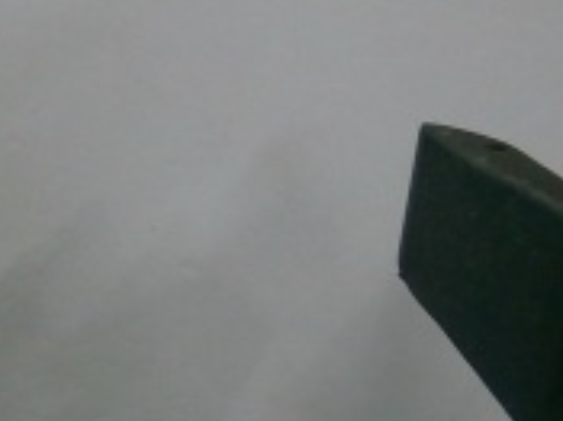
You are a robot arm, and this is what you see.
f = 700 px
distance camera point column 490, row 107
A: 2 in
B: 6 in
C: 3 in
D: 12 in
B
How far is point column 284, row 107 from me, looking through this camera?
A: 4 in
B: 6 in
B
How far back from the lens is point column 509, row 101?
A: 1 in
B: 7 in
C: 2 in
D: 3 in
B
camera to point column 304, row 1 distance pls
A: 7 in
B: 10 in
A
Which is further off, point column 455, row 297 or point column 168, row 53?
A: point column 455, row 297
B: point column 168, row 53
B
